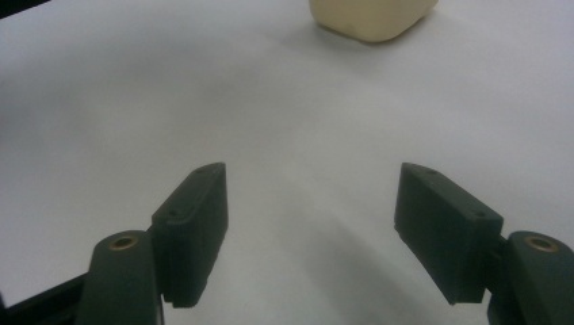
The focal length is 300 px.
1. If you measured from the camera, how much farther would the surface at x=279, y=75 be than the surface at x=324, y=179?
approximately 6.1 centimetres
2. Guess how far the surface at x=540, y=184 is from the lens.
approximately 13.7 centimetres
3. Give the depth of the surface at x=520, y=30 relative to the camera.
approximately 20.9 centimetres
4. Work out how far the surface at x=372, y=88 is from the camera's viewpoint.
approximately 19.5 centimetres
5. How far away does the surface at x=341, y=96 sit from the point where this was shot?
approximately 19.4 centimetres
